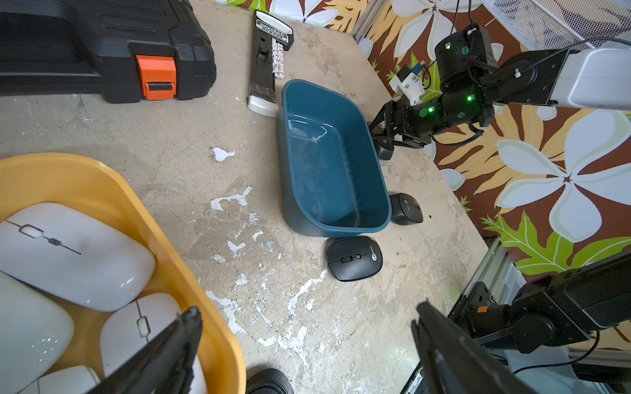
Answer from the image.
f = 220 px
How much do the fingers need to go left or right to get in line with the yellow bin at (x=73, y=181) (cm)?
Answer: left by 21 centimetres
How much do the fingers need to go left or right to get in line with the dark teal plastic tub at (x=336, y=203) (cm)?
Answer: right by 4 centimetres
How much do the fingers need to go left or right to get in line with the white mice at (x=62, y=251) (cm)?
Answer: left by 20 centimetres
How much do the fingers need to go left or right to get in line with the black mice at (x=356, y=259) (cm)?
Answer: right by 6 centimetres
How far should I advance the hand so its fingertips are level with the yellow bin (cm)?
Answer: roughly 11 centimetres
For alignment with the yellow bin, how much vertical motion in the tool frame does the gripper need (cm)?
Answer: up by 1 centimetre
